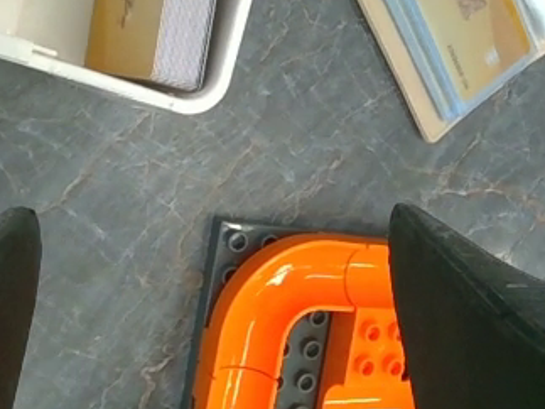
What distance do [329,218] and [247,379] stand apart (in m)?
0.086

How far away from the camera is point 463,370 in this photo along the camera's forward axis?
0.354 feet

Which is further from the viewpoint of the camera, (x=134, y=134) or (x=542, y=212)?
(x=542, y=212)

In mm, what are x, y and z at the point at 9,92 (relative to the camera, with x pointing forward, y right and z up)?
(283, -106, 45)

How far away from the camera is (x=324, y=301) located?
1.095ft

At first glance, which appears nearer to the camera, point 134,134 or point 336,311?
point 134,134

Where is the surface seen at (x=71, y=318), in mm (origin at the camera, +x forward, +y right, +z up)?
(313, -86, -48)

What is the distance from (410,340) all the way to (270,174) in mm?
211

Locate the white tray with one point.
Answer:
(245, 9)

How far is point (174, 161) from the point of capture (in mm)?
319

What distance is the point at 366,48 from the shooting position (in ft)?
1.151

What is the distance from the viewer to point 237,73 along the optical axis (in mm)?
324

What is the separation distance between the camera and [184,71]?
0.838 ft

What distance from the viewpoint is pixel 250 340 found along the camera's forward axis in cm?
32.1

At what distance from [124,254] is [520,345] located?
248 mm

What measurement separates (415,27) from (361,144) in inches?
2.42

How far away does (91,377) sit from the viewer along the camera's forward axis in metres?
0.322

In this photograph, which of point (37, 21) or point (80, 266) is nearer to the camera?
point (37, 21)
